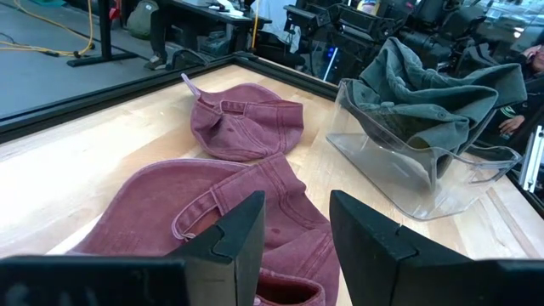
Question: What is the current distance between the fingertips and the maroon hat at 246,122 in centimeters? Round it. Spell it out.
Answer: thirty-four centimetres

